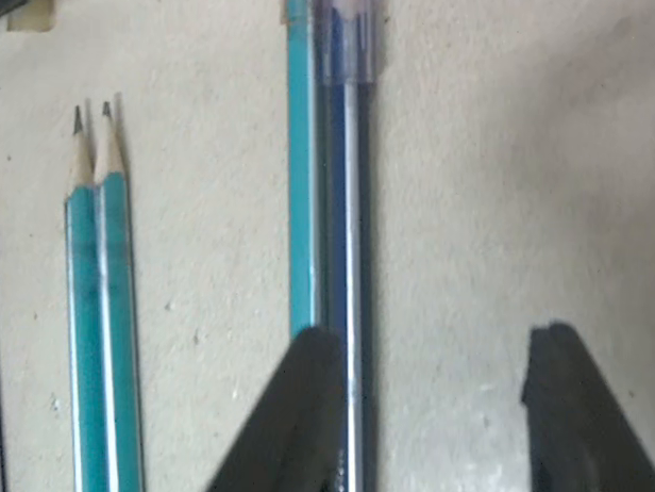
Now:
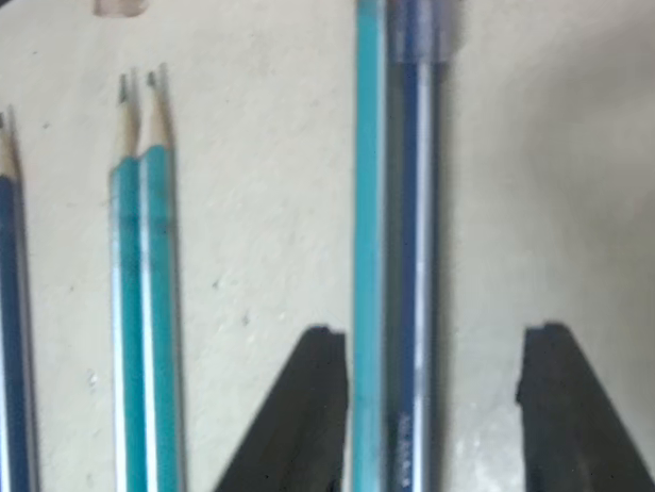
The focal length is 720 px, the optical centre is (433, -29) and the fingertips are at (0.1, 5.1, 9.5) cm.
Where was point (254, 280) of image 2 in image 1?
[203, 300]
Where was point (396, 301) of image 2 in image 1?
[330, 315]
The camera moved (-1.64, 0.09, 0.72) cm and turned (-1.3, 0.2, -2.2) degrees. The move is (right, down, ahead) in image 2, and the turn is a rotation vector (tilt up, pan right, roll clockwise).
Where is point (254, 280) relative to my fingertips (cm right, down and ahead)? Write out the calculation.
Same point in image 1: (203, 300)
Lens distortion: small
Corrected for the turn = (203, 300) rotated by (1.3, -0.2, 2.2) degrees = (190, 272)
Shift in x = 190 - 254 = -64 px
Pixels from centre = 190 - 433 = -243 px
Depth = (focal length * move right - pixels from centre * move ahead) / shift = (720 * (-1.64) - (-243) * 0.72) / (-64) = (-1180.8 - (-174.96)) / (-64) = -1005.84 / (-64) = 15.7 cm
Right of the camera ≈ -3.9 cm
Down from the camera ≈ 6.2 cm
Offset = (right, down, depth) - fingertips = (-3.9, 6.2, 15.7) - (0.1, 5.1, 9.5) = (-4.0, 1.1, 6.2) cm
If I closed now, would that point be between the fingertips? no
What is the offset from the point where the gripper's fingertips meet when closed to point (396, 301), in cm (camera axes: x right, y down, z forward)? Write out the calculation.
Same point in image 1: (330, 315)
Lens distortion: small
Corrected for the turn = (330, 315) rotated by (1.3, -0.2, 2.2) degrees = (316, 291)
Shift in x = 316 - 396 = -80 px
Pixels from centre = 316 - 433 = -117 px
Depth = (focal length * move right - pixels from centre * move ahead) / shift = (720 * (-1.64) - (-117) * 0.72) / (-80) = (-1180.8 - (-84.24)) / (-80) = -1096.56 / (-80) = 13.7 cm
Right of the camera ≈ -0.7 cm
Down from the camera ≈ 5.9 cm
Offset = (right, down, depth) - fingertips = (-0.7, 5.9, 13.7) - (0.1, 5.1, 9.5) = (-0.8, 0.8, 4.2) cm
If I closed now, would that point be between the fingertips? no
